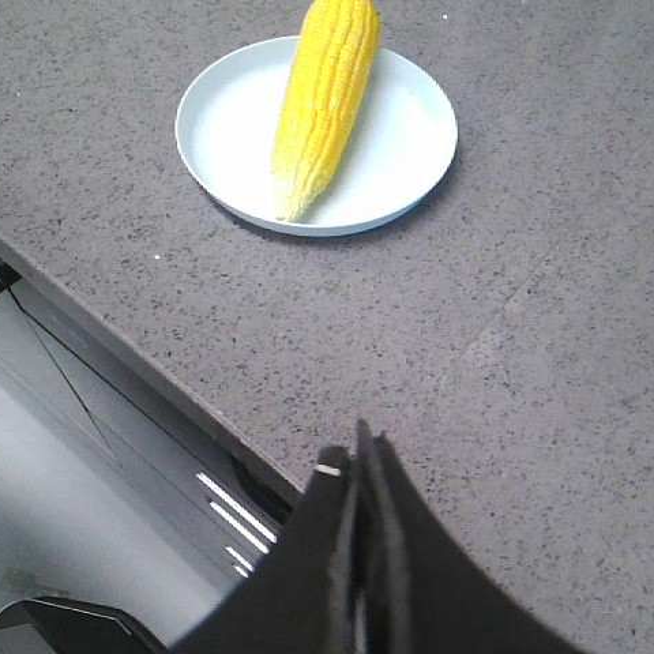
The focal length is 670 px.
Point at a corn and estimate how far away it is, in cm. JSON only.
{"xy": [338, 41], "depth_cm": 43.0}
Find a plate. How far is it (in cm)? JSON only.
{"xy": [401, 146], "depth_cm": 45.4}
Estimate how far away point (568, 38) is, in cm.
54.0
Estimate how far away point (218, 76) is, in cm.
46.9
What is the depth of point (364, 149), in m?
0.45
